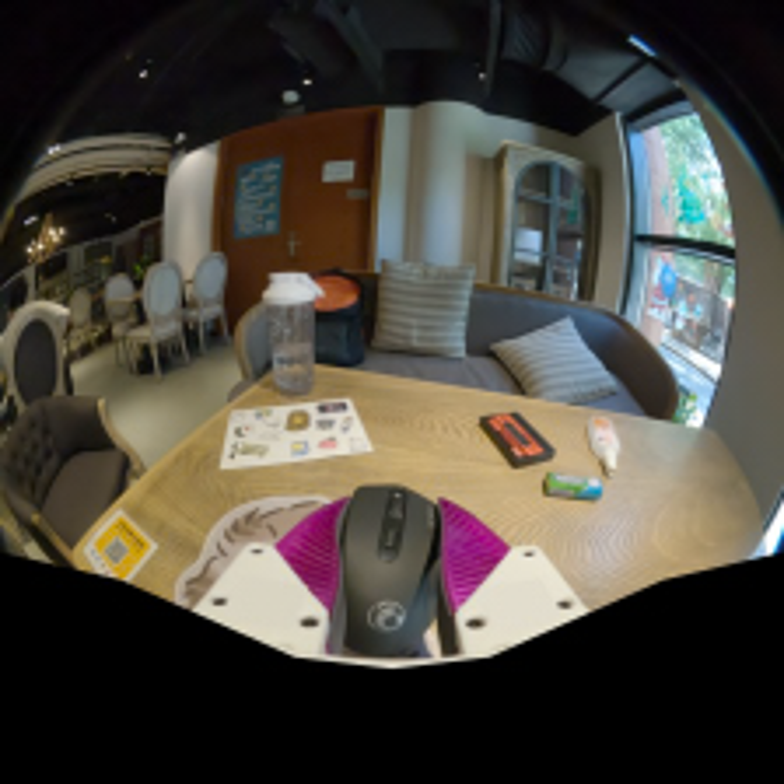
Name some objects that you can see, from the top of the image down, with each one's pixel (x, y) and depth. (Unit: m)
- white dining chair: [162, 285]; 1.978 m
- clear plastic bottle: [288, 299]; 0.461 m
- striped pillow: [421, 306]; 1.340 m
- white dining chair: [204, 306]; 2.663 m
- black bag: [341, 309]; 1.278 m
- white dining chair: [253, 330]; 1.161 m
- striped pillow: [554, 365]; 1.122 m
- gray sofa: [649, 390]; 0.987 m
- white sticker sheet: [295, 432]; 0.457 m
- white glue bottle: [603, 439]; 0.425 m
- green battery: [558, 484]; 0.347 m

